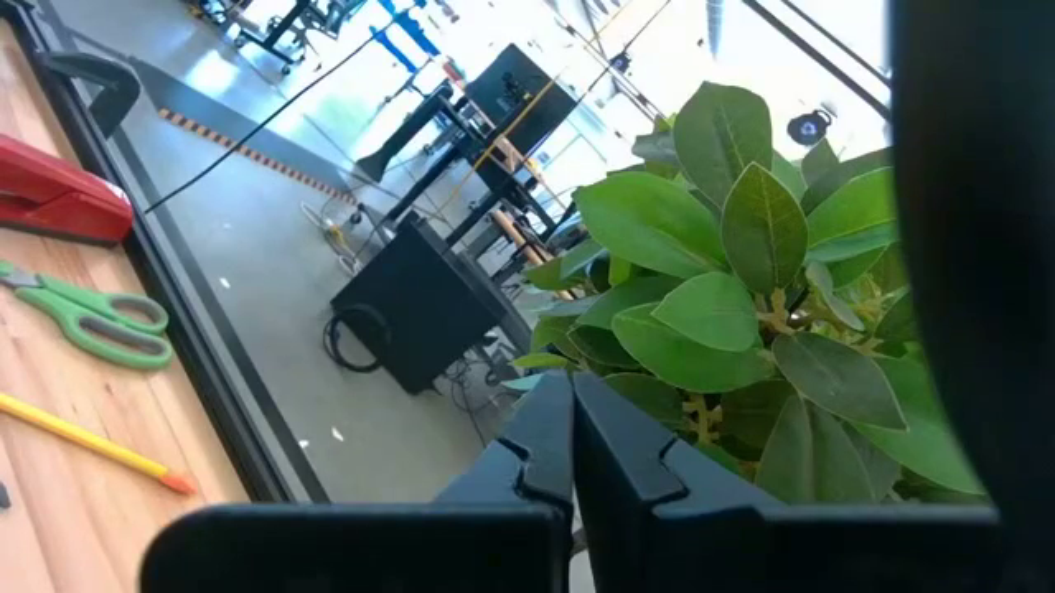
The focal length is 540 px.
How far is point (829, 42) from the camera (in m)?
3.374
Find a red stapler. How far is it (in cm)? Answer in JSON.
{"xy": [60, 203], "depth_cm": 41.0}
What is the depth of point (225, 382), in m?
0.439
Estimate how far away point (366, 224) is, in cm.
353.6
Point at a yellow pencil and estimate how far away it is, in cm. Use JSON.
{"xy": [93, 442], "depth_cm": 33.5}
